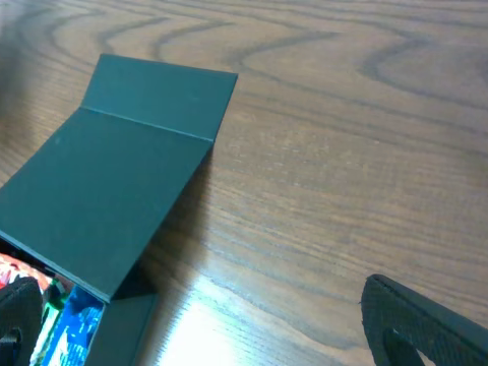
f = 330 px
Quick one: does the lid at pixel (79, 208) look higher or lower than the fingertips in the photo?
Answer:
higher
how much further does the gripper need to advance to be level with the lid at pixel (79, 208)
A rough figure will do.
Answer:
around 9 inches
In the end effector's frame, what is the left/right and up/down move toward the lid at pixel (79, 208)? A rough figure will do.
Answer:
left 5 inches / down 4 inches
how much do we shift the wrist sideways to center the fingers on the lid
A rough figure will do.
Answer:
left 5 inches
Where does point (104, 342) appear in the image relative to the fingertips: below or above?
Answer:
below
